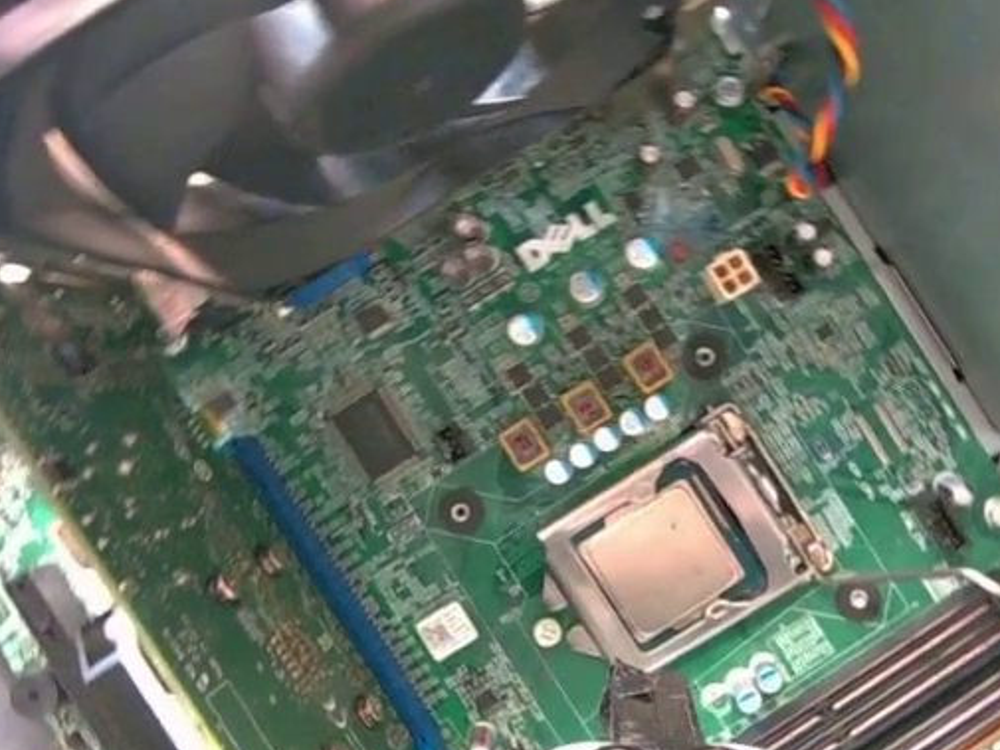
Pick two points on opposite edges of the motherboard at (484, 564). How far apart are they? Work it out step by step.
Real size ≈ 19.0 cm
Endpoints: (160, 672), (957, 409)
Size in pixels = sqrt((957 - 160)^2 + (672 - 409)^2) = 839 px
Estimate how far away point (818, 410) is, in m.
0.206
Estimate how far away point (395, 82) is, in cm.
10.3
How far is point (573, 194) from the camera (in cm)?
20.6
